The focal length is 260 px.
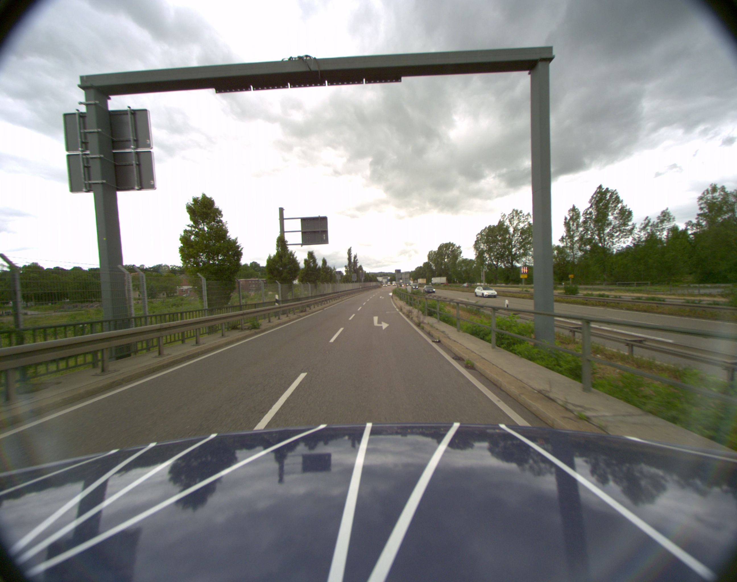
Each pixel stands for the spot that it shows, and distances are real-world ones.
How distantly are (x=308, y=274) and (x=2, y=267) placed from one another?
2264 cm

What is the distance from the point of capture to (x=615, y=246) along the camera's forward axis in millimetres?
49786

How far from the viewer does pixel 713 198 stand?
37329 millimetres

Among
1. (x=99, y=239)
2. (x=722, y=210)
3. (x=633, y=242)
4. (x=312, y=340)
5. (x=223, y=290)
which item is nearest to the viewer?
(x=99, y=239)

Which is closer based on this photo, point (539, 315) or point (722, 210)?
point (539, 315)

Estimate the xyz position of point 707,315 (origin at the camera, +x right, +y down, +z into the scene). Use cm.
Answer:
(1904, 119, 1459)

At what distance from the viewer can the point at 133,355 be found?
6418 millimetres

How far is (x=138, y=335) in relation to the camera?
569 centimetres

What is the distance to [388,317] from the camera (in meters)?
16.1

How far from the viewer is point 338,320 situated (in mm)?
14963

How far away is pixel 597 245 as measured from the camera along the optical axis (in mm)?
49047

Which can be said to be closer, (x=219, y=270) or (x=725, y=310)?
(x=219, y=270)

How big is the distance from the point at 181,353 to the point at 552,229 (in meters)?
10.3

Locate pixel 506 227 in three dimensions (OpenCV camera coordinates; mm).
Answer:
(40360, -19580, 76476)

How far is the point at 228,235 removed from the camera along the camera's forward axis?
430 inches

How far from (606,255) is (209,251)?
219ft

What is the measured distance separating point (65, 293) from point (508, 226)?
8780 cm

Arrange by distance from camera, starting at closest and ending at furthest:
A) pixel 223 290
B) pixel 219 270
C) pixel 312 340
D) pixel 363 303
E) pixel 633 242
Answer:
pixel 312 340, pixel 223 290, pixel 219 270, pixel 363 303, pixel 633 242

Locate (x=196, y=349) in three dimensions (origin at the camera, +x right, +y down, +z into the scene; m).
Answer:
(-5.13, 1.64, 7.66)

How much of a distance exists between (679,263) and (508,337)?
6451cm

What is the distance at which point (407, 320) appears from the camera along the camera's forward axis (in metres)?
14.0

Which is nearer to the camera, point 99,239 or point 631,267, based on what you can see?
point 99,239

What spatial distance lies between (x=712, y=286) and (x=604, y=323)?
39.5 metres
